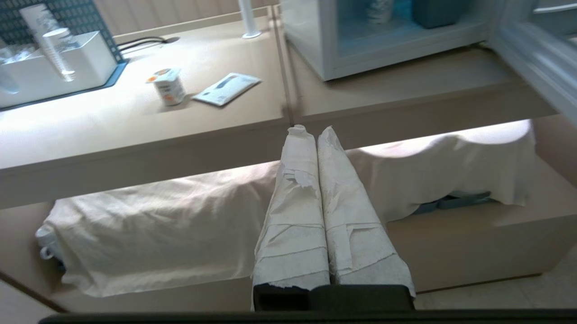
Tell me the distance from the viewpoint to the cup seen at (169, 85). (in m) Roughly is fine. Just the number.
0.59
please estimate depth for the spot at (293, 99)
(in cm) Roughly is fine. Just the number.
52
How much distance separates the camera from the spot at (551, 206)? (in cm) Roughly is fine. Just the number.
87
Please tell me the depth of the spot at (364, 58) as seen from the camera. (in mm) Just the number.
558
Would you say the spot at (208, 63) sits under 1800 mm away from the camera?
Yes.
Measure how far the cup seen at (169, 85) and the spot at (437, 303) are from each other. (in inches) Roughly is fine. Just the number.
45
